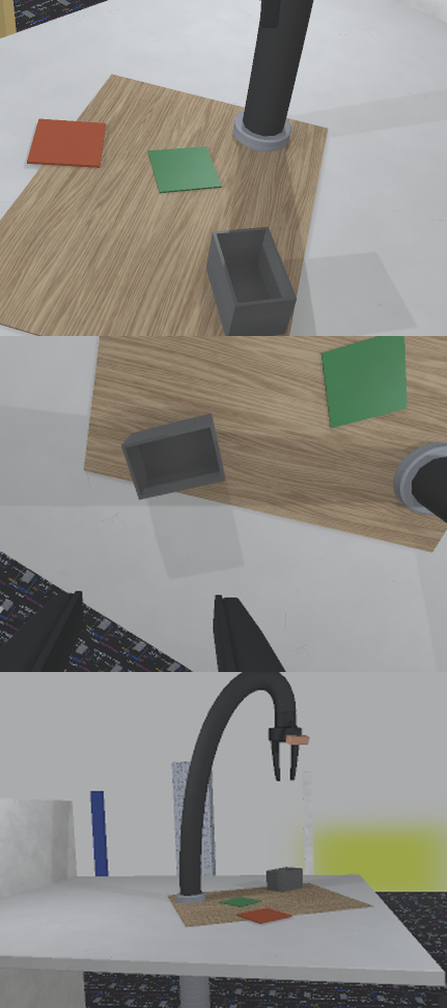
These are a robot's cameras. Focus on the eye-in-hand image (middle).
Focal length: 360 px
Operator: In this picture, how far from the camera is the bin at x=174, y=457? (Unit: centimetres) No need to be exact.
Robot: 46
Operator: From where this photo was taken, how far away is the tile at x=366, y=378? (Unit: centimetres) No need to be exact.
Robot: 44
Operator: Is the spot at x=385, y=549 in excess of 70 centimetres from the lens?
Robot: No
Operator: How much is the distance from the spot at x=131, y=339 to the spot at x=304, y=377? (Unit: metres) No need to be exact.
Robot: 0.21
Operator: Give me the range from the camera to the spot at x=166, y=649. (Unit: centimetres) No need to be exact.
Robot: 60
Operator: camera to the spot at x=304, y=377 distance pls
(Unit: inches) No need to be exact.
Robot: 17
